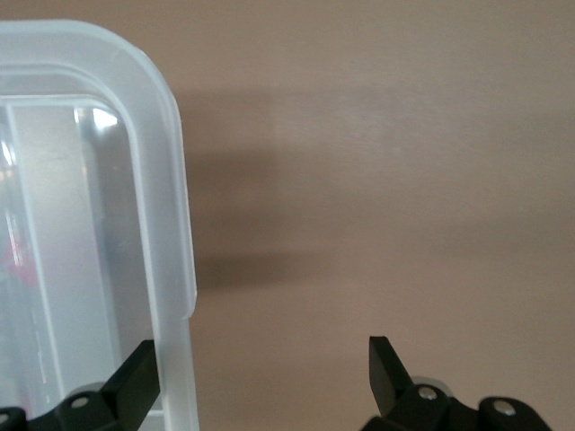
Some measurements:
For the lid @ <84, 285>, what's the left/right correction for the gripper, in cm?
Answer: 13.8 cm left
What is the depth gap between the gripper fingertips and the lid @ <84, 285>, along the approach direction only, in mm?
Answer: 90 mm
